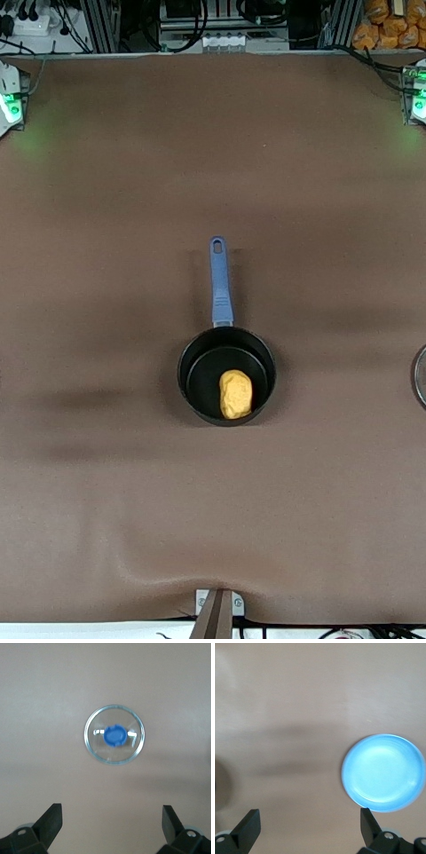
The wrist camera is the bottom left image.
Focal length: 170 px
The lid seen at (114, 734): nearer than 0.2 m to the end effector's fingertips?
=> No.
